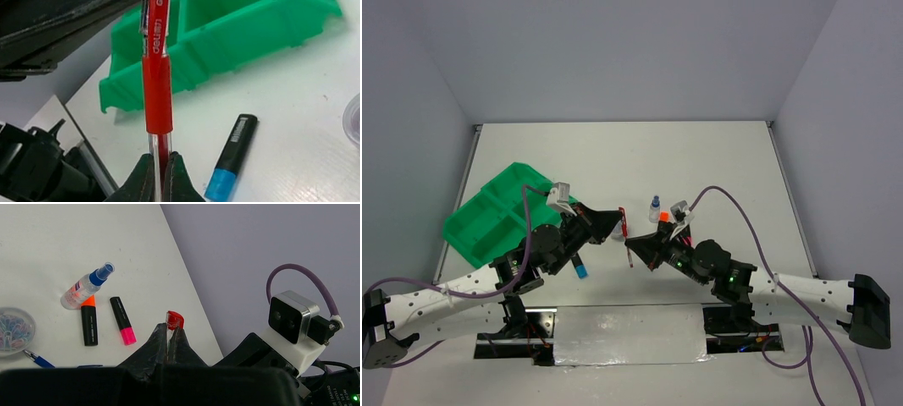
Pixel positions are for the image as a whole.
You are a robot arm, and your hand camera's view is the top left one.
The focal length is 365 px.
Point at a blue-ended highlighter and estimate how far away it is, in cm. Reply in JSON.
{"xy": [231, 158], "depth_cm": 38.5}
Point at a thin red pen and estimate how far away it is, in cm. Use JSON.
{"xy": [157, 37], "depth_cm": 12.2}
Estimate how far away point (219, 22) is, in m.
0.410
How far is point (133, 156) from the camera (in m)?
0.500
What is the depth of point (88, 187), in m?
0.483
